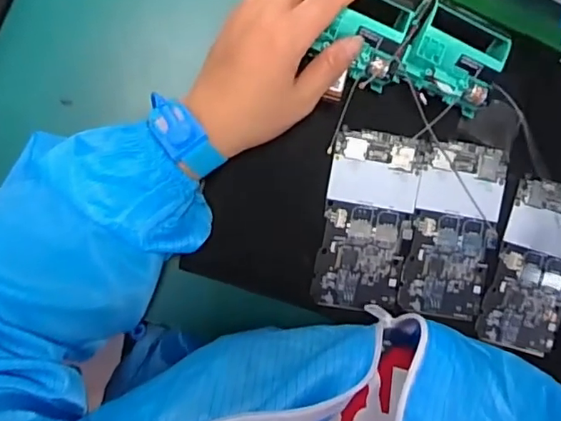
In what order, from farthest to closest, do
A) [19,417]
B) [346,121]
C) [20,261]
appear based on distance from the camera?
[346,121] > [20,261] > [19,417]

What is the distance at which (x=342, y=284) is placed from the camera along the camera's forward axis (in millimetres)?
410

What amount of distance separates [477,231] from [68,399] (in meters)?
0.307

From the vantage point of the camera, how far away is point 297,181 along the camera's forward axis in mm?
408

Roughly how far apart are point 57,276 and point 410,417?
0.218m

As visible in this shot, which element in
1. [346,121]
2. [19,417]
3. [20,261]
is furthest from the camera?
[346,121]

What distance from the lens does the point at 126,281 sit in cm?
36.3

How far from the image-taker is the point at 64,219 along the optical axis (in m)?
0.333

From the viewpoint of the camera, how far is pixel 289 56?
1.111 feet

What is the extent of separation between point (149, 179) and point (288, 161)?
0.362 ft

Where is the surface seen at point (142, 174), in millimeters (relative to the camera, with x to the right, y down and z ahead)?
(-84, -22, 339)

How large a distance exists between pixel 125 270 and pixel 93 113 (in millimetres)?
124

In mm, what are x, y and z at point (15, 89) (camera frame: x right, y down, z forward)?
(-184, -84, 385)

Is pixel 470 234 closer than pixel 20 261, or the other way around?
pixel 20 261

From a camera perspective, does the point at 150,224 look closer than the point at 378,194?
Yes

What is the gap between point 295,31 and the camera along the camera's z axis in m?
0.334

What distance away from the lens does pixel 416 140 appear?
1.342 ft

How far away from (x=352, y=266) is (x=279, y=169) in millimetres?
90

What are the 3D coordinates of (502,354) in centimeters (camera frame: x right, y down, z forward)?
(14.4, 9.4, 36.1)

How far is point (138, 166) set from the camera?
0.338 m

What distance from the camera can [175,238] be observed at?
358mm

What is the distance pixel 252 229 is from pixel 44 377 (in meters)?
0.168

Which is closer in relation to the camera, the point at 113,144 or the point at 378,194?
the point at 113,144
